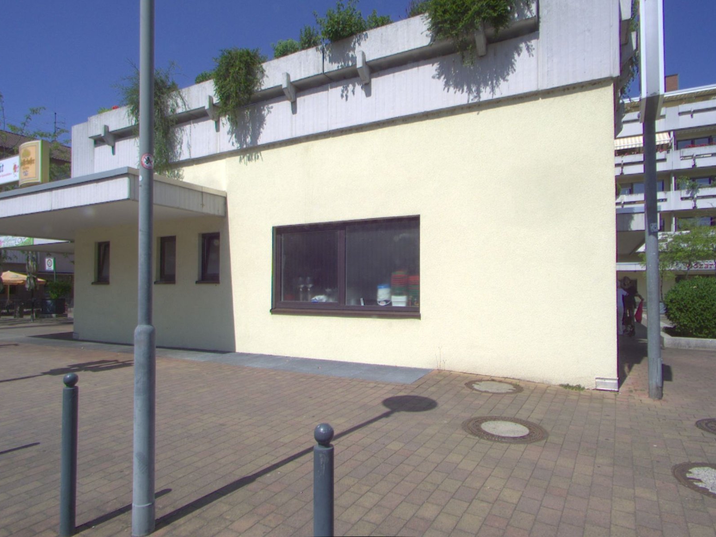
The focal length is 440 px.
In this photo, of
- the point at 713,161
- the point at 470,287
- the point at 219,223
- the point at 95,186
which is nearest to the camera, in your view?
the point at 470,287

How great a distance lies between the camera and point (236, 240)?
8720 millimetres

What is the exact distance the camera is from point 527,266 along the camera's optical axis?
6.12 metres

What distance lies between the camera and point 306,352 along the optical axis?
25.6 feet

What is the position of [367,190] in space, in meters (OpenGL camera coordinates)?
(0.16, 1.24, -7.31)

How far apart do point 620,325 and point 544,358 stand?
102cm

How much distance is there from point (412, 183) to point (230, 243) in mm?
3967

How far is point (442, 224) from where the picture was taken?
22.1 ft

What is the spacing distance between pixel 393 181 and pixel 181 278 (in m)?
5.16

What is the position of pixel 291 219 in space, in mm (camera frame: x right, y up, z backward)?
(-1228, 864, -8091)

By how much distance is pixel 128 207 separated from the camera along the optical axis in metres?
8.08

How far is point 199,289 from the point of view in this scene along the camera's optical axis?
29.4 ft

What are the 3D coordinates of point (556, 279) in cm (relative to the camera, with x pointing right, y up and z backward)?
(270, -15, -596)

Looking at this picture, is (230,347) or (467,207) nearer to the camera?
(467,207)

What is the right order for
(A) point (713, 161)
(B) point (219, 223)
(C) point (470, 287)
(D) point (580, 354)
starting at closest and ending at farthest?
(D) point (580, 354), (C) point (470, 287), (B) point (219, 223), (A) point (713, 161)

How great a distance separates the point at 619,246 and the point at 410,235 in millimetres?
2955

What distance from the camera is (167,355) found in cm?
824

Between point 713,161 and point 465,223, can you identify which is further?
point 713,161

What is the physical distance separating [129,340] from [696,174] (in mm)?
36552

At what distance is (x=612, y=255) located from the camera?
5.64 meters

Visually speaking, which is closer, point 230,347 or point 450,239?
point 450,239

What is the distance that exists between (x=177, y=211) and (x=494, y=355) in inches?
250

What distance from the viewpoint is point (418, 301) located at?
7044 mm
